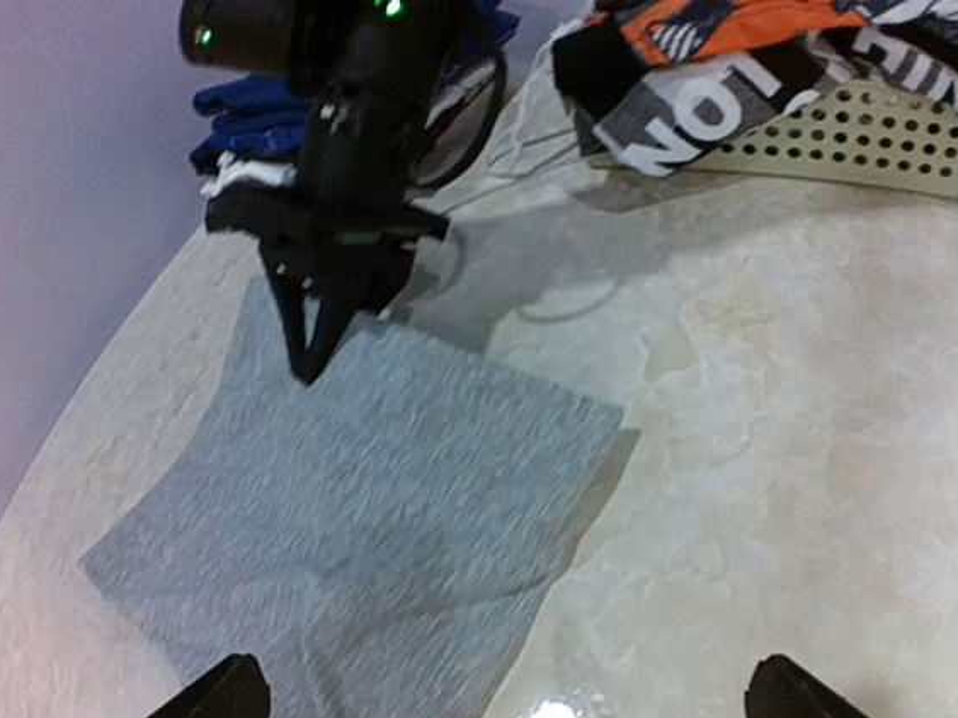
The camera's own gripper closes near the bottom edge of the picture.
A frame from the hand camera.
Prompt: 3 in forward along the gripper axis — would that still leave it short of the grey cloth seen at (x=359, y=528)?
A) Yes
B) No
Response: A) Yes

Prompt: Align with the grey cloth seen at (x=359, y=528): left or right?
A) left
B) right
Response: A) left

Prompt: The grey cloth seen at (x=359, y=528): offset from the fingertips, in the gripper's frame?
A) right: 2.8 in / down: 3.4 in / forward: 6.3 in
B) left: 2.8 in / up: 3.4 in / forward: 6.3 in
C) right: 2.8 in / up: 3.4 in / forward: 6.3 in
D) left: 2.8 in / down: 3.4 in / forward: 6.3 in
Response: D) left: 2.8 in / down: 3.4 in / forward: 6.3 in

